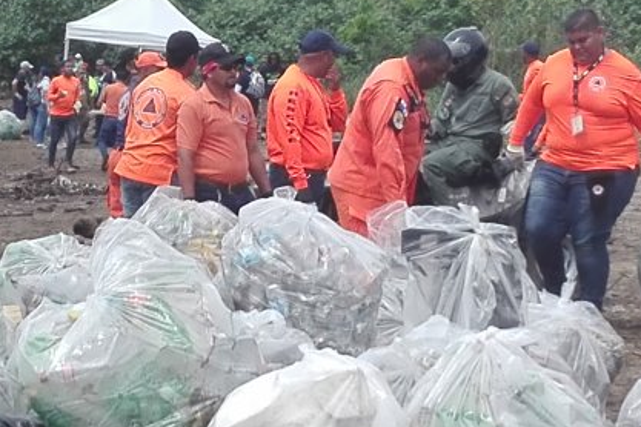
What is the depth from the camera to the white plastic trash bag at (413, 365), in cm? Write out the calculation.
Edges: (461, 327), (397, 401)
True span across the line of sight ≈ 28.5 cm
Span in the image = √((461 − 397)² + (401 − 327)²) = 98 px
Focal length ≈ 1690 px
Depth = focal length × true span / span in the image = 1690 × 28.5 / 98 = 491.5 cm
